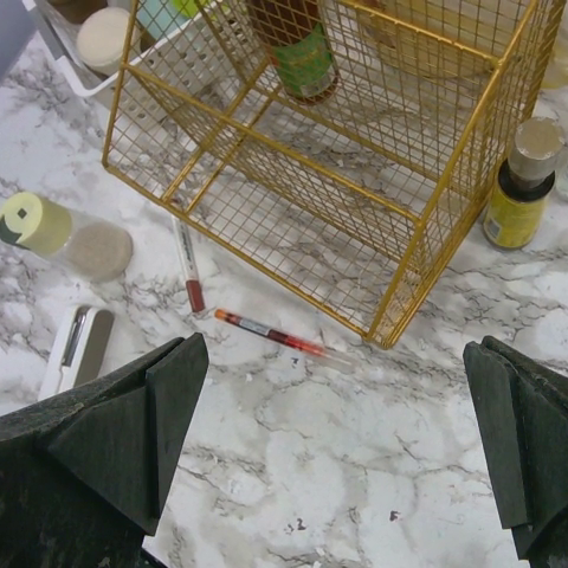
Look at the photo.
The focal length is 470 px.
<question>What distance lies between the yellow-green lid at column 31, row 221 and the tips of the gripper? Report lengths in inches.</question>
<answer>about 14.0 inches</answer>
